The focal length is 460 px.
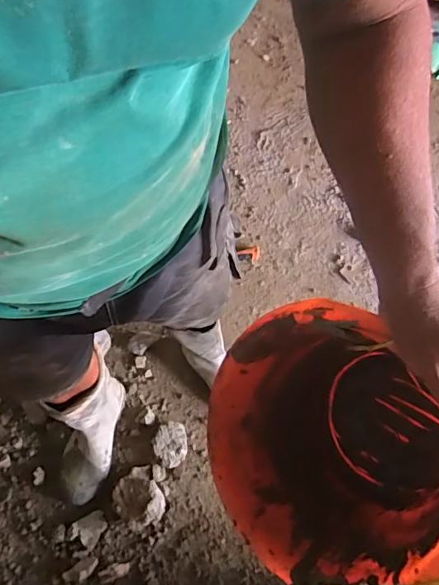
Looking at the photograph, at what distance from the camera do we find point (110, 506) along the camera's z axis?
103.3 cm

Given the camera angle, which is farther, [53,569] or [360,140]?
[53,569]

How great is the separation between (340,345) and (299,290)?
0.73 meters

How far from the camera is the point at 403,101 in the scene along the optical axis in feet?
1.12

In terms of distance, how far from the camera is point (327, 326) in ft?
1.50

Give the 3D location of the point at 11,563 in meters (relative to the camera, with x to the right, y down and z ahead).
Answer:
(-0.432, 0.561, 1.008)

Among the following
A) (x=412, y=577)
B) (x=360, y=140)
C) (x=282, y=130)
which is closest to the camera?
(x=360, y=140)

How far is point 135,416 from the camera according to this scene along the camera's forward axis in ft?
3.84

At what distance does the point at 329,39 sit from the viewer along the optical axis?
365 mm

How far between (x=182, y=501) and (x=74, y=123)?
3.352 feet

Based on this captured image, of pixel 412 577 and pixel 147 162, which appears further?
pixel 412 577

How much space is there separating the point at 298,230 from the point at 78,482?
0.95 metres

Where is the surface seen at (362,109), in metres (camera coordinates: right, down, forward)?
(0.113, -0.145, 0.354)

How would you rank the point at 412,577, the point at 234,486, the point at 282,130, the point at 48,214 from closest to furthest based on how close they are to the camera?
the point at 48,214 → the point at 412,577 → the point at 234,486 → the point at 282,130

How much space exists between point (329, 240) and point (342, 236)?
51 millimetres

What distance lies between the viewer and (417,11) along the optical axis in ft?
1.06

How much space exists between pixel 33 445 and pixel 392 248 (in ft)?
3.38

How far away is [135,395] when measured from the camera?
1198 mm

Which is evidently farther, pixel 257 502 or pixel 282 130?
pixel 282 130

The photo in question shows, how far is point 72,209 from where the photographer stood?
26.6 centimetres

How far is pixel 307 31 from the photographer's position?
379 millimetres

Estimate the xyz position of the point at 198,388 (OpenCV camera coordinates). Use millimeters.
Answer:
(-55, 248, 1218)

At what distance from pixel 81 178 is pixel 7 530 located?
1045 millimetres
